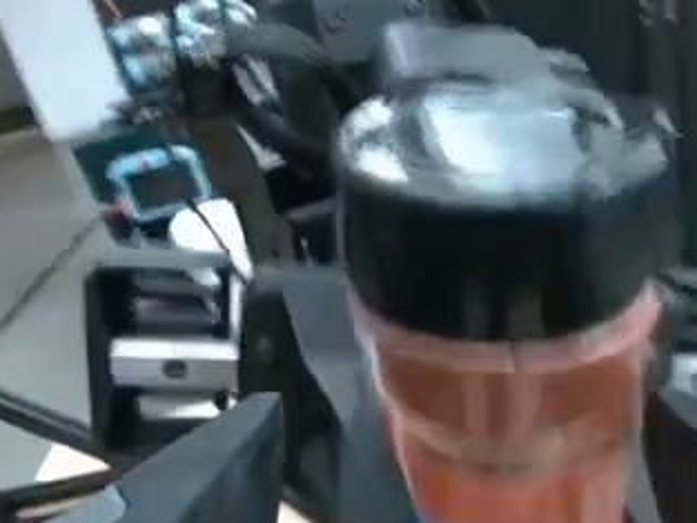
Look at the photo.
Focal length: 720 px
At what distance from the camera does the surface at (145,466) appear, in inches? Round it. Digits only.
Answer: 3
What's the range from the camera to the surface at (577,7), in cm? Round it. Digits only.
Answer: 124
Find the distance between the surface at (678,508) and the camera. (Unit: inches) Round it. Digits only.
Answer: 4
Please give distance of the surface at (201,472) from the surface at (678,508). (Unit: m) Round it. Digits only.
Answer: 0.06
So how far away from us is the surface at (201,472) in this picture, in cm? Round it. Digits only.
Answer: 8
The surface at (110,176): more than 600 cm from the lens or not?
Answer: no
